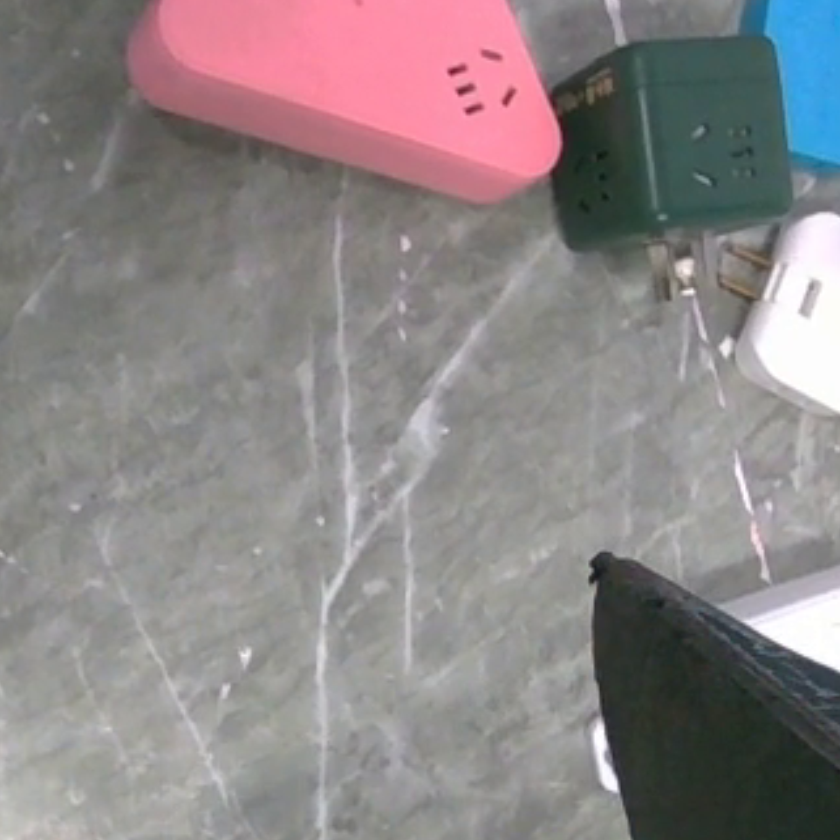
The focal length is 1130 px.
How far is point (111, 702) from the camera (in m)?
0.354
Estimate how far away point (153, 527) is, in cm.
35.6
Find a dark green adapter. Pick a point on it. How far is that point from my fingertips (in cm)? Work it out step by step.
Where the fingertips would meet: at (262, 574), depth: about 14.9 cm
Dark green adapter: at (668, 108), depth: about 33.7 cm
Ahead = object depth - fingertip depth = 33.7 - 14.9 = 18.8 cm
Right of the fingertips: about 11.4 cm
Down from the fingertips: about -11.7 cm
Straight-line distance = sqrt(ahead^2 + right^2 + down^2) = sqrt(18.8^2 + 11.4^2 + (-11.7)^2) = 24.9 cm
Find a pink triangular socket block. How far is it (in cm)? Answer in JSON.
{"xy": [331, 40], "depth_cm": 32.6}
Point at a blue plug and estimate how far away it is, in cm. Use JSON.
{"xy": [822, 17], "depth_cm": 40.0}
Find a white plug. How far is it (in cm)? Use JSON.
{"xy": [838, 291], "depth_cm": 40.3}
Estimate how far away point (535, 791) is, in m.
0.392
